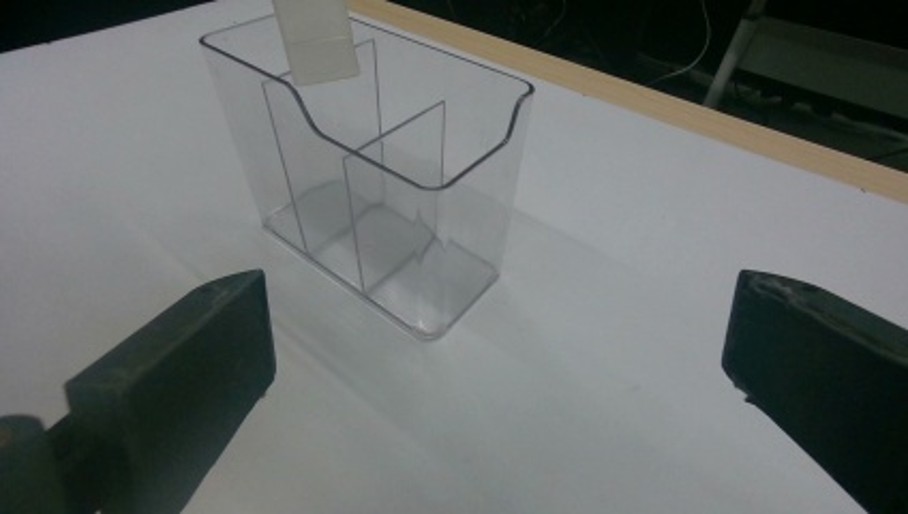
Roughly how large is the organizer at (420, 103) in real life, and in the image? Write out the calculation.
True size ≈ 13.0 cm
Edges: (227, 120), (507, 221)
Size in pixels = sqrt((507 - 227)^2 + (221 - 120)^2) = 298 px
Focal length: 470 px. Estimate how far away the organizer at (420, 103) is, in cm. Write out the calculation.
Distance = focal length * true size / size in pixels = 470 * 13.0 / 298 = 20.5 cm
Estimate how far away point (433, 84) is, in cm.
19.7
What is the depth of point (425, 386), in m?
0.196
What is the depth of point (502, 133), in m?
0.186
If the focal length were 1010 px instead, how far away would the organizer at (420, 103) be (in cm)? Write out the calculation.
Distance = focal length * true size / size in pixels = 1010 * 13.0 / 298 = 44.1 cm
